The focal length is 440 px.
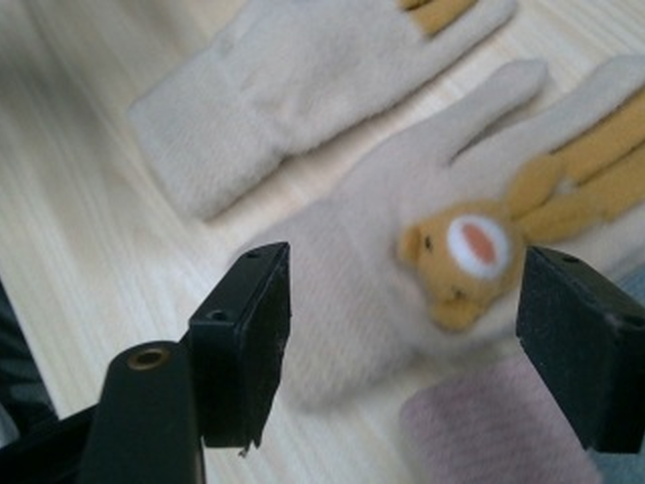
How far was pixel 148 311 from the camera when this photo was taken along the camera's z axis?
0.20 metres

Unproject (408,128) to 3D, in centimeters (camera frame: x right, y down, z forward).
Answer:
(3.8, -5.1, 19.2)

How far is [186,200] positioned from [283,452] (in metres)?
0.11

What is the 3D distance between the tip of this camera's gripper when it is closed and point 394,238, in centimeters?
6.5

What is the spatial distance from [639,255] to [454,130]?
0.293 ft

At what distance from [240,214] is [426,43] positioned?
0.12 m

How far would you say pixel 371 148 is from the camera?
7.68 inches

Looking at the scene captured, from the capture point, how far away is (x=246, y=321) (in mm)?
71

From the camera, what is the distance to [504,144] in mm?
179

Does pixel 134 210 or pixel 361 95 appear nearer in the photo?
pixel 361 95

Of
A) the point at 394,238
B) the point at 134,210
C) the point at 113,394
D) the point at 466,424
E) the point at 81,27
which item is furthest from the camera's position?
the point at 81,27

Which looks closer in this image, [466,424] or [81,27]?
[466,424]

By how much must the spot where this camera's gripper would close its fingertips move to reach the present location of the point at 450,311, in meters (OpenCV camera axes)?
(0.026, 0.018, 0.041)

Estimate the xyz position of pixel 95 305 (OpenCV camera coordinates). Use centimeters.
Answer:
(-10.3, 2.9, 21.1)

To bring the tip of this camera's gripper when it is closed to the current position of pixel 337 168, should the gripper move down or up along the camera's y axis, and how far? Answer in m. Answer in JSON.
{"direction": "up", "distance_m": 0.040}

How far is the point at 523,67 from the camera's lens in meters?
0.19

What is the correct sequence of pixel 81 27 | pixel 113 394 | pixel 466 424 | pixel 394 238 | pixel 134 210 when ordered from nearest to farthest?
pixel 113 394 < pixel 466 424 < pixel 394 238 < pixel 134 210 < pixel 81 27

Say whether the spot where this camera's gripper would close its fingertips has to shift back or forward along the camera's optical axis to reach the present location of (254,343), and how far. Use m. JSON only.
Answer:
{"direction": "back", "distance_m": 0.037}

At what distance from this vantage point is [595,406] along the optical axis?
0.07 metres

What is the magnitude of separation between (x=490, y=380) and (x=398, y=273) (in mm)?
51

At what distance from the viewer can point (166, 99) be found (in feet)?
0.70

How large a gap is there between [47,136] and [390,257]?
203 millimetres

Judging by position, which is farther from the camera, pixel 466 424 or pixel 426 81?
pixel 426 81

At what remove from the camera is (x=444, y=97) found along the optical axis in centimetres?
20.0

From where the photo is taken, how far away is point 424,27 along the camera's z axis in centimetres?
20.0

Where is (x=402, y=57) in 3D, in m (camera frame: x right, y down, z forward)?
(0.038, -0.087, 0.203)

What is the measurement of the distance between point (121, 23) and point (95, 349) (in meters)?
0.19
